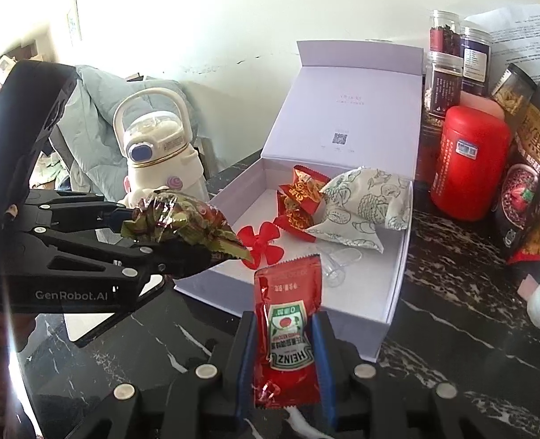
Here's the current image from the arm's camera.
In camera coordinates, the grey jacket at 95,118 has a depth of 68.5 cm.
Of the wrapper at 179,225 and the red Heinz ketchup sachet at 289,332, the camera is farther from the wrapper.
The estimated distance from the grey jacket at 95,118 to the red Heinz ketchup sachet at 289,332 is 88.0 cm.
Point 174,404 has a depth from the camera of 5.9 cm.
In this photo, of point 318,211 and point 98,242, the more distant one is point 318,211.
